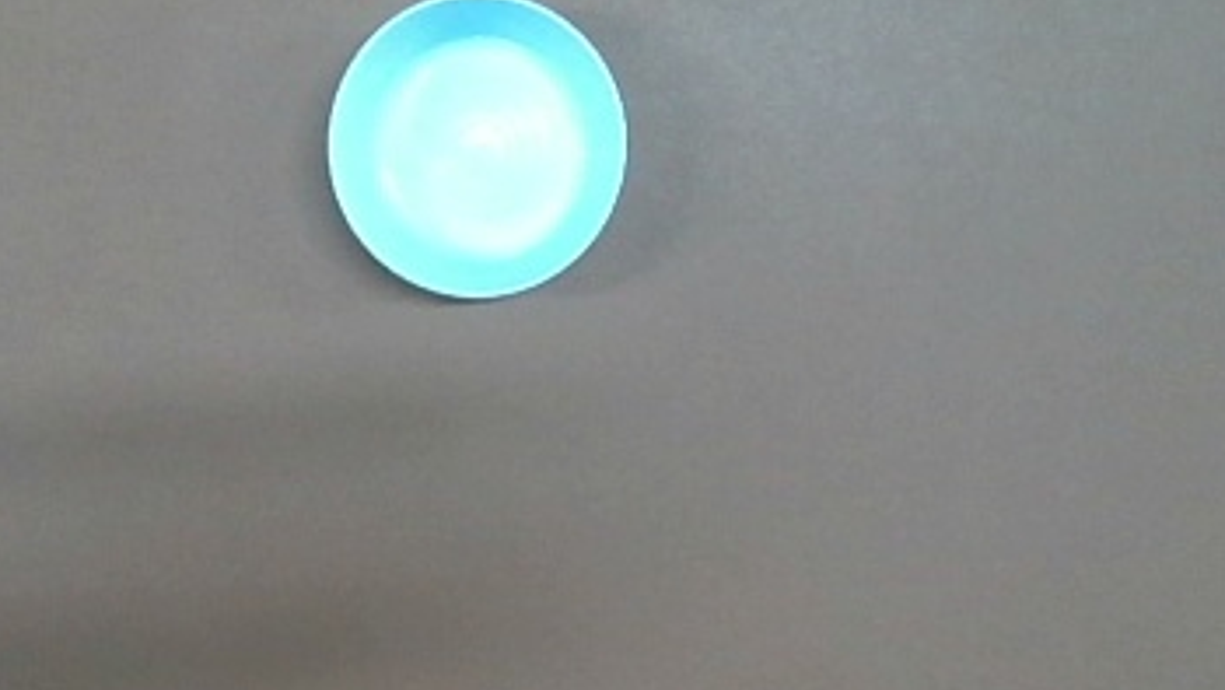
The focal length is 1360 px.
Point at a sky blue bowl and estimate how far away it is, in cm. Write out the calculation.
Pixel: (477, 134)
Edges: (330, 143), (624, 143)
Size in the image = 624 − 330 = 294 px
Physical size ≈ 12.0 cm
Depth = focal length × physical size / size in the image = 1360 × 12.0 / 294 = 55.5 cm
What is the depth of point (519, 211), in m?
0.581
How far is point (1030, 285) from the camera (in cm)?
58.2
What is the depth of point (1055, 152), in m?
0.571
